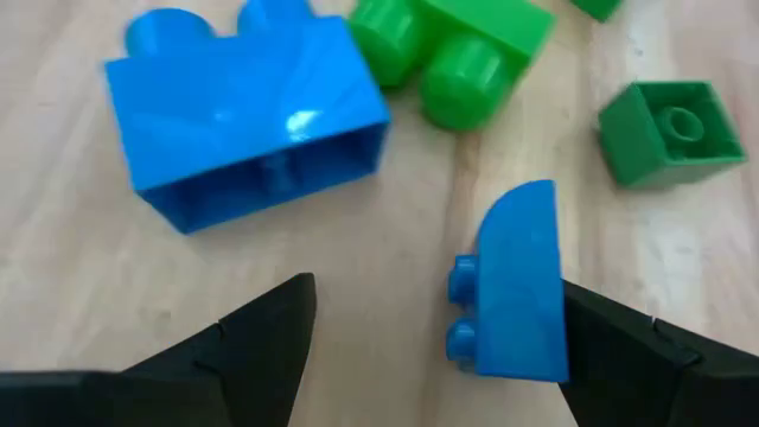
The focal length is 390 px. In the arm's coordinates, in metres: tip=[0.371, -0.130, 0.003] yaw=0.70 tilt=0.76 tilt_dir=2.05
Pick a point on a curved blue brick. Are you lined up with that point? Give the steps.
Curved blue brick: pixel (516, 285)
Where the gripper would land if it went straight down: (406, 293)
Offset right in the picture ≈ 0.014 m
Offset up in the picture ≈ -0.005 m (measured in the arm's xy plane; from this camera angle, the point appears above the landing spot)
Picture right, in the arm's axes = (cos(yaw), sin(yaw)) = (cos(0.70), sin(0.70)) = (0.765, 0.644)
Picture up, in the arm's axes = (-sin(yaw), cos(yaw)) = (-0.644, 0.765)
Move = offset right × picture right + offset up × picture up = 0.014 × (0.765, 0.644) + (-0.005) × (-0.644, 0.765) = (0.014, 0.005) m
Target = tip + move = (0.371, -0.130) + (0.014, 0.005) = (0.385, -0.125) m
Length of the move = √(0.014² + 0.005²) = 0.015 m
Lined up (within 0.02 m)? 0.015 < 0.02, so yes
